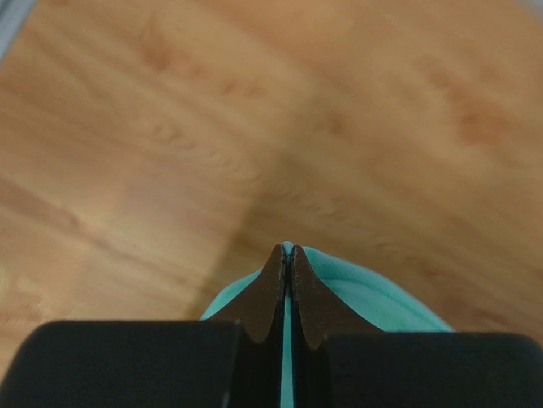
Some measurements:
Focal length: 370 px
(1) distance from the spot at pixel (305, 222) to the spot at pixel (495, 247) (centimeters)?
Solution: 24.9
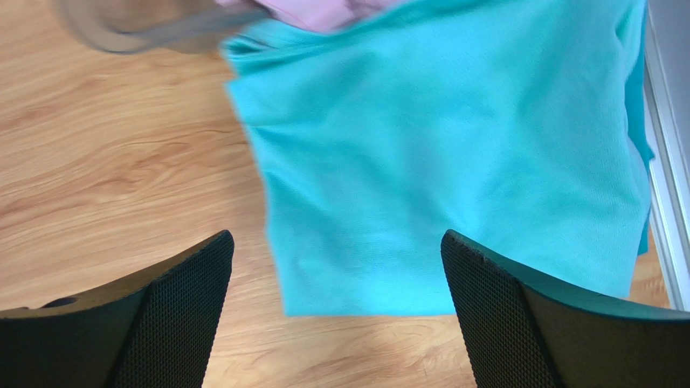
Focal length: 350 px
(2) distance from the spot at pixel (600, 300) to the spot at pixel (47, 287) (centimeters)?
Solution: 40.8
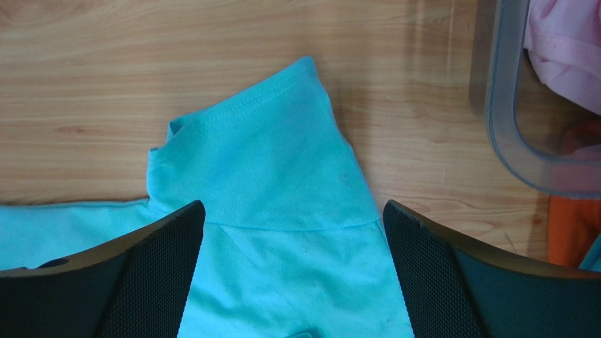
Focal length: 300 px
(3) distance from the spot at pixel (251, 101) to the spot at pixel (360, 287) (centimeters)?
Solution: 17.6
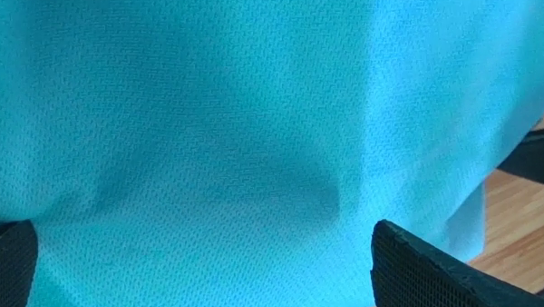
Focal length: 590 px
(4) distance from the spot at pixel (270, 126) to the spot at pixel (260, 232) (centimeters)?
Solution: 3.2
